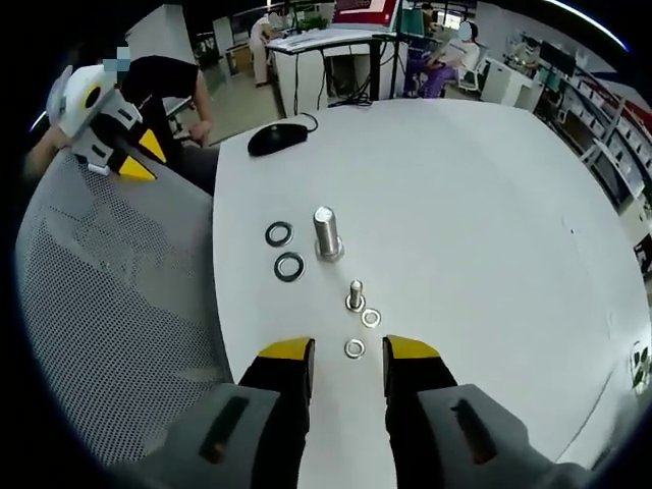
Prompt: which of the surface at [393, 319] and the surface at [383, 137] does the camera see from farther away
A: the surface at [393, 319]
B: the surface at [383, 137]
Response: B: the surface at [383, 137]

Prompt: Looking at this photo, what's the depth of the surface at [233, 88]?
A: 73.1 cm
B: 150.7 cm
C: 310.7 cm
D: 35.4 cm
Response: C: 310.7 cm

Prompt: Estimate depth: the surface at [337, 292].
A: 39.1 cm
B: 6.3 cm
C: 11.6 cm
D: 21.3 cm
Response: D: 21.3 cm

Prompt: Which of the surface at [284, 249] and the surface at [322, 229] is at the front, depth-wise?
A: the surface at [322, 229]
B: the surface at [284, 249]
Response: A: the surface at [322, 229]

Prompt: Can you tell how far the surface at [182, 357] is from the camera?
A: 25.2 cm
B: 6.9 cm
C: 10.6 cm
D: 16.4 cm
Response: D: 16.4 cm

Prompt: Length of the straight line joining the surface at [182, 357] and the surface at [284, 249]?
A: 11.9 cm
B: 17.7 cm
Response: B: 17.7 cm

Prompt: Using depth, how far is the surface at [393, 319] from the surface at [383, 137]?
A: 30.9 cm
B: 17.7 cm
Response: A: 30.9 cm

